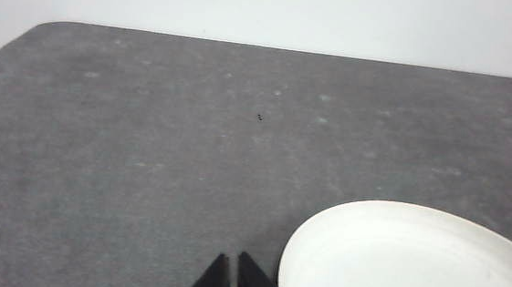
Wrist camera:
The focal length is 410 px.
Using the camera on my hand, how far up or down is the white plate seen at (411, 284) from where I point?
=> 11.1 cm down
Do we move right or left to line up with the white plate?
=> right
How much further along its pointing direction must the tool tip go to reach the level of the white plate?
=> 14.1 cm
